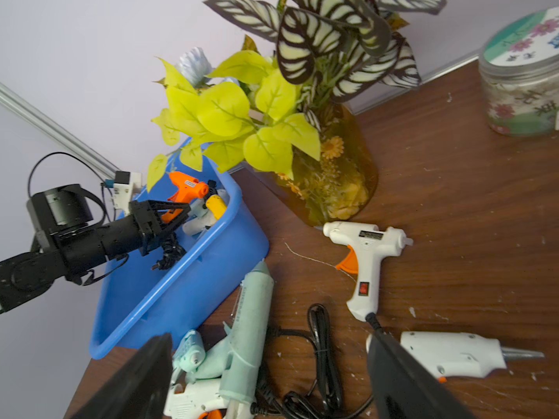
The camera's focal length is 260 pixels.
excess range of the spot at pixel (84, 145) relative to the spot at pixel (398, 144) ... 31.9 cm
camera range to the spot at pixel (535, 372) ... 21.6 cm
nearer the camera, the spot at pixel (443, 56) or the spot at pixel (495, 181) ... the spot at pixel (495, 181)
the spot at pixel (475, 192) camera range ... 31.1 cm
